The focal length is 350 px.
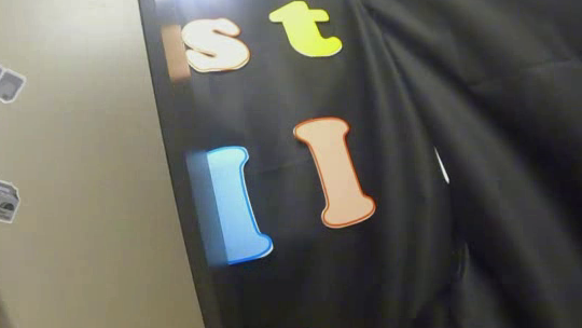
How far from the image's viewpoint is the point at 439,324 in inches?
35.15

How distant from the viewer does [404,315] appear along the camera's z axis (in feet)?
2.909

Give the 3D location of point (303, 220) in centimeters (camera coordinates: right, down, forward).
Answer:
(3.4, 15.9, 84.2)

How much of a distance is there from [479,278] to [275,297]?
0.604m

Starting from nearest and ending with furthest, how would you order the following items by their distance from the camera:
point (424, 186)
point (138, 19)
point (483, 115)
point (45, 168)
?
point (45, 168), point (138, 19), point (483, 115), point (424, 186)

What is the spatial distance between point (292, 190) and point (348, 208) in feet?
0.554

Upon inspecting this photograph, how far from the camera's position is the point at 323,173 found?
0.890m

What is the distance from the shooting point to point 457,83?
0.845 m

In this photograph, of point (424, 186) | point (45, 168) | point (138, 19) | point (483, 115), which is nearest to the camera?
point (45, 168)

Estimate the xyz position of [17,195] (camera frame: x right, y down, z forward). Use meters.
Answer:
(-0.226, 0.025, 0.216)

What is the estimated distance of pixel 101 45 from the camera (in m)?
0.257

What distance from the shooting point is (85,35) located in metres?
0.251

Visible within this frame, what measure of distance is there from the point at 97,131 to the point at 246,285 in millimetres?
632

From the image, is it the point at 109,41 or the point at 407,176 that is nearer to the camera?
the point at 109,41

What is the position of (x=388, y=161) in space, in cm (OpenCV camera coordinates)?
(29.2, -1.3, 98.8)

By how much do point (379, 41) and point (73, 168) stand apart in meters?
1.120

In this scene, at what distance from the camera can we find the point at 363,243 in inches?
35.50

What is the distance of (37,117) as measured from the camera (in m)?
0.229

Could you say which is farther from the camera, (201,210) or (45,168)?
(201,210)

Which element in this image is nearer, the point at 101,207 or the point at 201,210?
the point at 101,207

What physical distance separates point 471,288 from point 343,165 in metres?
0.571

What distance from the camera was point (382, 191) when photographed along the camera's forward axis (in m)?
0.962

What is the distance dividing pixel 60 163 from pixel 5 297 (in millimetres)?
153
